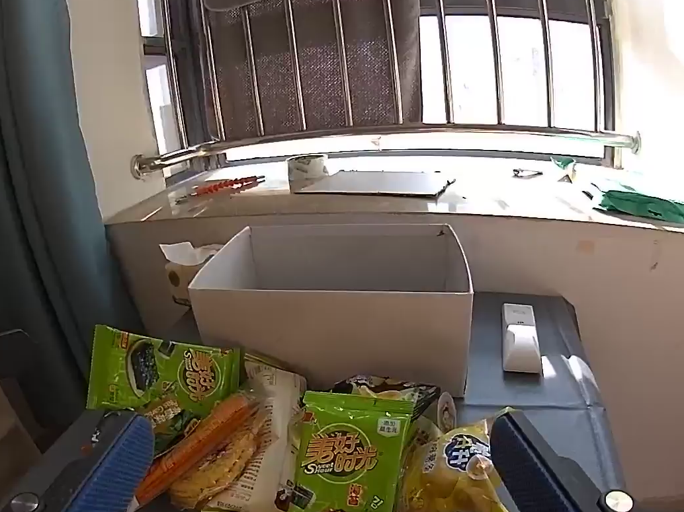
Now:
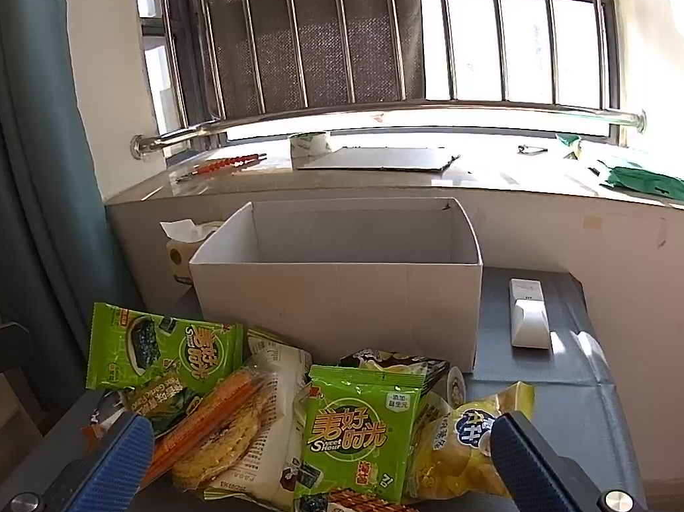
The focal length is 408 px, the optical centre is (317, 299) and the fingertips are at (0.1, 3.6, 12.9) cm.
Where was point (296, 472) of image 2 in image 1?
[289, 493]
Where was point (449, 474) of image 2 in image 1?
[438, 496]
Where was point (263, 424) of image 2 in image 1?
[259, 446]
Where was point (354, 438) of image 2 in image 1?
[346, 462]
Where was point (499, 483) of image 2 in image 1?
[486, 505]
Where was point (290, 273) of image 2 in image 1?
[286, 300]
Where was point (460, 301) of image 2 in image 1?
[451, 328]
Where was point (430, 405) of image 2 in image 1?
[420, 429]
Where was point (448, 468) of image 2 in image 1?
[437, 490]
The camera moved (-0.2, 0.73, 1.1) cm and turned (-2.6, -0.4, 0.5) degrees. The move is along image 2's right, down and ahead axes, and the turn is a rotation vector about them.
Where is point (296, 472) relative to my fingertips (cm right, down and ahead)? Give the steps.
Same point in image 1: (289, 493)
Lens distortion: too large to triangulate
Depth: about 27.5 cm
Right of the camera: about -1.6 cm
Down from the camera: about 12.4 cm
From the fingertips = (right, down, depth) - fingertips = (-1.6, 12.4, 27.5) - (0.1, 3.6, 12.9) = (-1.7, 8.8, 14.6) cm
Would the fingertips close on that exact spot? no
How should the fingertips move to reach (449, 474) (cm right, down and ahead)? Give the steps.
Same point in image 1: (438, 496)
Lens distortion: too large to triangulate
Depth: about 24.6 cm
Right of the camera: about 8.9 cm
Down from the camera: about 11.7 cm
From the fingertips = (right, down, depth) - fingertips = (8.9, 11.7, 24.6) - (0.1, 3.6, 12.9) = (8.8, 8.1, 11.7) cm
Would the fingertips close on that exact spot? no
